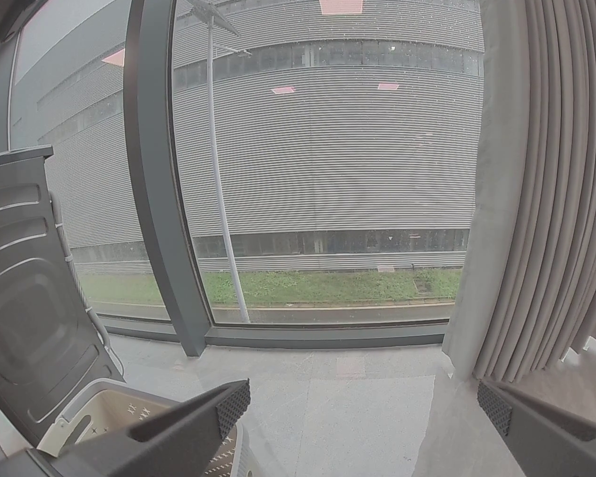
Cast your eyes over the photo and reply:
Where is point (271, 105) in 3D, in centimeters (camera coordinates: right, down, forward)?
(-9.5, -41.6, 74.1)

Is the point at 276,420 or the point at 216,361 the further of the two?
the point at 216,361

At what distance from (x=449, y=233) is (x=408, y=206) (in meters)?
0.182

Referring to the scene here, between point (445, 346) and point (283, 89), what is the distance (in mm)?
996

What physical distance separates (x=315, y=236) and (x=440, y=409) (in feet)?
2.234

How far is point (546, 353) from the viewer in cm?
47.4

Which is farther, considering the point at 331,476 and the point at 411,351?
the point at 411,351

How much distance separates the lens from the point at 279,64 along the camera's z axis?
2.283 ft

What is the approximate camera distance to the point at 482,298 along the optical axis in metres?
0.505

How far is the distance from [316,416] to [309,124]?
87.3 centimetres

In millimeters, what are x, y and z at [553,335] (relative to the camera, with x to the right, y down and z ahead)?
(762, 291, 453)

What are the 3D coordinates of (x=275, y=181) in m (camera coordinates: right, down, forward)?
(-0.078, -0.186, 0.816)

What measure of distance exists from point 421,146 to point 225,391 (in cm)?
79.8

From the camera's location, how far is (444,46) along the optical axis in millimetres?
564

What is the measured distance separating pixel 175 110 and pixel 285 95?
0.397m

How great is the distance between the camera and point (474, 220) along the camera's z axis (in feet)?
1.769

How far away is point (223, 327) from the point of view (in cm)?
102.7

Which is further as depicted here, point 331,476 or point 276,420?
point 276,420

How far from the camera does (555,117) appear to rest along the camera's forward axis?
32.3cm

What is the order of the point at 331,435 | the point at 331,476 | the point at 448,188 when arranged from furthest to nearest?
1. the point at 448,188
2. the point at 331,435
3. the point at 331,476

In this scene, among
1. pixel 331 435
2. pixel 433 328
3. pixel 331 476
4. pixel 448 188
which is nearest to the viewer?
pixel 331 476

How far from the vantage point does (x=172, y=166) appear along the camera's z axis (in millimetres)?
856

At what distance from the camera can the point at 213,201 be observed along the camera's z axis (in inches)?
34.73
